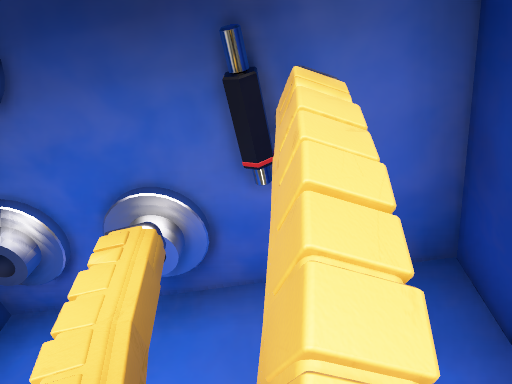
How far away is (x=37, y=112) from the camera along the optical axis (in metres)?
0.25

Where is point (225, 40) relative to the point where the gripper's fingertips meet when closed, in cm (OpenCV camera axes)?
(-1.7, -9.4, 6.5)

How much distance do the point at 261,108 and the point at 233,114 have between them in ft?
0.06

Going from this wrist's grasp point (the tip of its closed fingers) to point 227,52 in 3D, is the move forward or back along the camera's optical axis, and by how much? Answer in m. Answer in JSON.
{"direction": "forward", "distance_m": 0.068}

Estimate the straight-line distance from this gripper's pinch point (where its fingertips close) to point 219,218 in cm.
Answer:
14.9

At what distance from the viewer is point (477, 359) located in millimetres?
229

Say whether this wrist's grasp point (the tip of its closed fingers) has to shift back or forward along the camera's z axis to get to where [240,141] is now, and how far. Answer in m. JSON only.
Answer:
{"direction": "forward", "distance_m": 0.094}

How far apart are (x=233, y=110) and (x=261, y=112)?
0.054ft

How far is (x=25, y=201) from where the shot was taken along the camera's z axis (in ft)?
0.93

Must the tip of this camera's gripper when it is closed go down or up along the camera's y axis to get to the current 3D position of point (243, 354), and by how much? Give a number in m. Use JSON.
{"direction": "down", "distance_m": 0.101}

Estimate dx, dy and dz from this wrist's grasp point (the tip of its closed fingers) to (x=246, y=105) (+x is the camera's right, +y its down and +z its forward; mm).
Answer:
(-6, -62, 78)

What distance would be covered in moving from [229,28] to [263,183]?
0.10 metres

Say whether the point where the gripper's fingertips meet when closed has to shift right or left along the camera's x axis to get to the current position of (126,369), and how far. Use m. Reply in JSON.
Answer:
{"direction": "left", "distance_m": 0.032}

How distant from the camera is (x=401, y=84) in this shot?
0.757 feet

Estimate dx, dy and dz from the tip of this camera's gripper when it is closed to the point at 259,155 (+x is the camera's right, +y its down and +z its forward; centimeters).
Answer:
(0.2, -3.5, 9.5)

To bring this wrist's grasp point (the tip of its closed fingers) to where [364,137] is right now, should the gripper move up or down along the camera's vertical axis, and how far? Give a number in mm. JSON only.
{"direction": "up", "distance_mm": 23}

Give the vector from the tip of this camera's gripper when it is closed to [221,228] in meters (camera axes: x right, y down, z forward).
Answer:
(-0.027, 0.016, 0.151)

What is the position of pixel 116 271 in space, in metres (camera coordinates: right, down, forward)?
(-0.045, 0.026, 0.122)

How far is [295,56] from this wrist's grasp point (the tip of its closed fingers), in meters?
0.13

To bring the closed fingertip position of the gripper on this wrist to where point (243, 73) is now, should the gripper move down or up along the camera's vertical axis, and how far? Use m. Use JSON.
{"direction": "up", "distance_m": 0.079}
